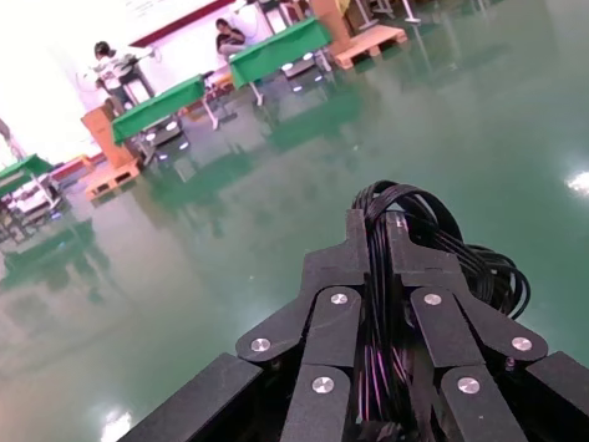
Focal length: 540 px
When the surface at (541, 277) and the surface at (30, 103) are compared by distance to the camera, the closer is the surface at (541, 277).
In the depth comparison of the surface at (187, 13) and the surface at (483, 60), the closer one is the surface at (483, 60).
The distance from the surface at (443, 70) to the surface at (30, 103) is 5.46 m.
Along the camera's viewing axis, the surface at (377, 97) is 4.64 m out.
